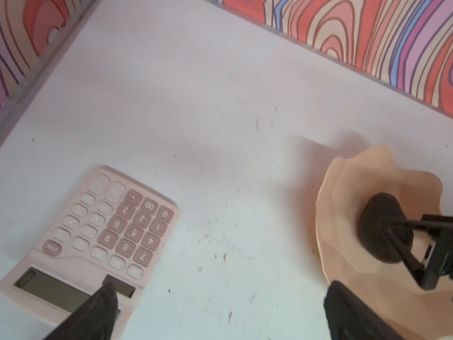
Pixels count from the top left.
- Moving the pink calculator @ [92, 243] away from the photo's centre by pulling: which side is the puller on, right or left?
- left
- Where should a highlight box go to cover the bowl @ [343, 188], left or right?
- right
